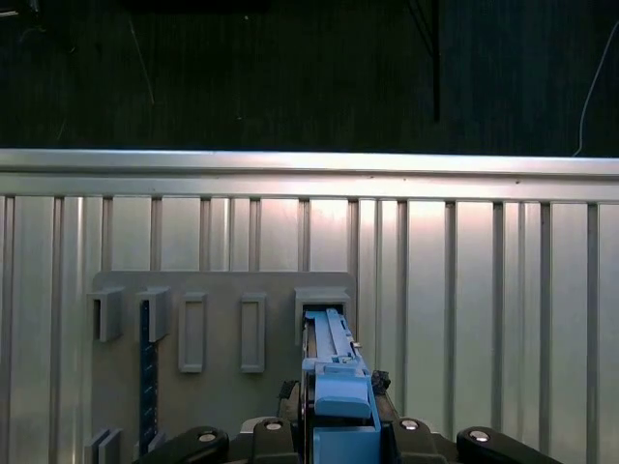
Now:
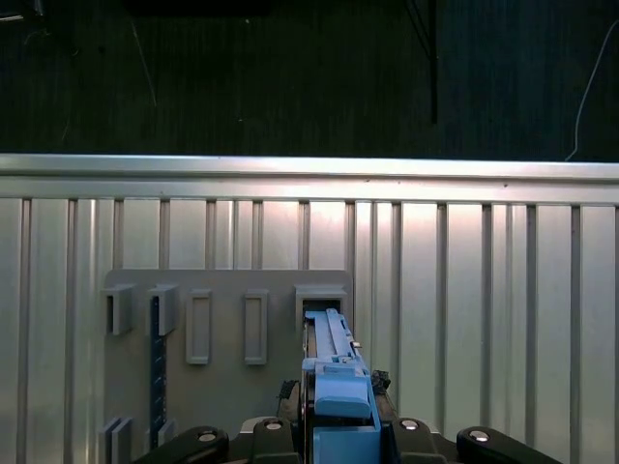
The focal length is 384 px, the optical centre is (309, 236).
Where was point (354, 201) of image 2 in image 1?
[357, 199]
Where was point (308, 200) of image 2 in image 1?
[308, 198]
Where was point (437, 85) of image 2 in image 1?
[439, 83]
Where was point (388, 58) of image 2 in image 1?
[389, 55]
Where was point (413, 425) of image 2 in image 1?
on the gripper
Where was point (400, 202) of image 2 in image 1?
[406, 200]
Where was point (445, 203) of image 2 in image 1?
[454, 201]
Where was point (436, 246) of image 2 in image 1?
[444, 246]
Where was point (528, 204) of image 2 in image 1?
[542, 202]
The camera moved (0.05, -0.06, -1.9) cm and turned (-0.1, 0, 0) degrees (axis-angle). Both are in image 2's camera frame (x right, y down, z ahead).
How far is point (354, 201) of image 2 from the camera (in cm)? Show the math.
Match in image 1: (357, 199)
Lens distortion: small
With the camera's turn undone = (357, 199) rotated by (0.1, 0, 0) degrees = (357, 198)
Disparity in x = 357 - 354 = 3 px, too small to triangulate
Estimated depth ≈ 33.0 cm
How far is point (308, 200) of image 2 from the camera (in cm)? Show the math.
Match in image 1: (308, 198)
Lens distortion: small
With the camera's turn undone = (308, 198) rotated by (0.1, 0, 0) degrees = (308, 197)
Disparity in y = 197 - 200 = -3 px, too small to triangulate
Estimated depth ≈ 32.9 cm
